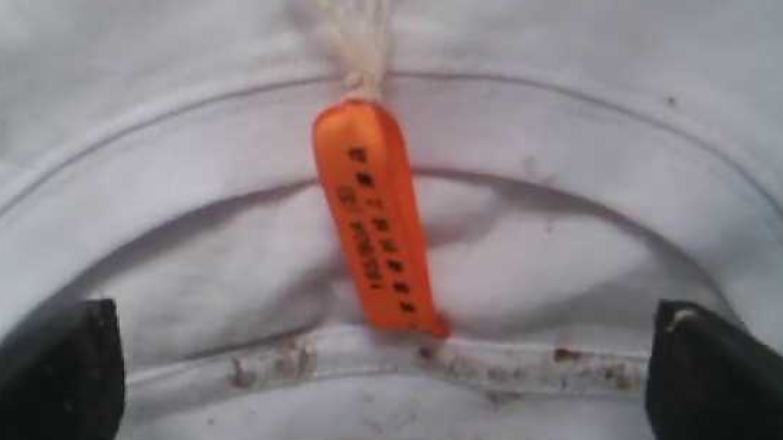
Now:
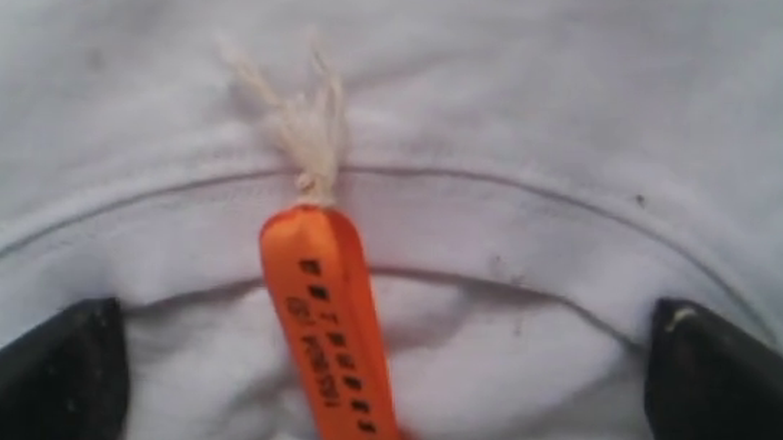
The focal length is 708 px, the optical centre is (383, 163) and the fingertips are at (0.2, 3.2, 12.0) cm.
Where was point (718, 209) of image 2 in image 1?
[748, 111]
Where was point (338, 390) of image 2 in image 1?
[381, 272]
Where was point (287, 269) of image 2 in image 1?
[337, 158]
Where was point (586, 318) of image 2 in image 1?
[615, 217]
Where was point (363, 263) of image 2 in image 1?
[407, 162]
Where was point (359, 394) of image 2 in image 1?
[401, 276]
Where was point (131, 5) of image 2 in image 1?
out of view
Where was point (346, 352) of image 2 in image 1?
[389, 237]
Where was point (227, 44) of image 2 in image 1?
out of view
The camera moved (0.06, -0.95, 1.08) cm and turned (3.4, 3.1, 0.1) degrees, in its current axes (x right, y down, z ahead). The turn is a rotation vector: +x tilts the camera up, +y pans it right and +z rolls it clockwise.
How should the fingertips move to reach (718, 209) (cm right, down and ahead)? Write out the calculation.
Match in image 1: (748, 111)
Lens distortion: small
Without the rotation = (748, 111) rotated by (-3.4, -3.1, -0.1) degrees = (700, 153)
Disparity in y = 153 - 209 = -56 px
Pixels from centre = 153 - 163 = -10 px
Depth = (focal length · move down - pixels from centre · move ahead) / disparity = (708 · (-0.95) - (-10) · 1.08) / (-56) = (-672.6 - (-10.8)) / (-56) = -661.8 / (-56) = 11.8 cm
Right of the camera = (x - centre x) · depth / focal length = (718 - 383) · 11.8 / 708 = 5.6 cm
Down from the camera = (y - centre y) · depth / focal length = (209 - 163) · 11.8 / 708 = 0.8 cm
From the fingertips = (right, down, depth) - fingertips = (5.6, 0.8, 11.8) - (0.2, 3.2, 12.0) = (5.4, -2.4, -0.2) cm
If I closed now, would that point be between the fingertips? no
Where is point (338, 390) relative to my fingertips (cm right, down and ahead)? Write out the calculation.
Match in image 1: (381, 272)
Lens distortion: small
Without the rotation = (381, 272) rotated by (-3.4, -3.1, -0.1) degrees = (343, 316)
Disparity in y = 316 - 390 = -74 px
Pixels from centre = 316 - 163 = 153 px
Depth = (focal length · move down - pixels from centre · move ahead) / disparity = (708 · (-0.95) - 153 · 1.08) / (-74) = (-672.6 - 165.24) / (-74) = -837.84 / (-74) = 11.3 cm
Right of the camera = (x - centre x) · depth / focal length = (338 - 383) · 11.3 / 708 = -0.7 cm
Down from the camera = (y - centre y) · depth / focal length = (390 - 163) · 11.3 / 708 = 3.6 cm
From the fingertips = (right, down, depth) - fingertips = (-0.7, 3.6, 11.3) - (0.2, 3.2, 12.0) = (-0.9, 0.4, -0.7) cm
If I closed now, would that point be between the fingertips? yes
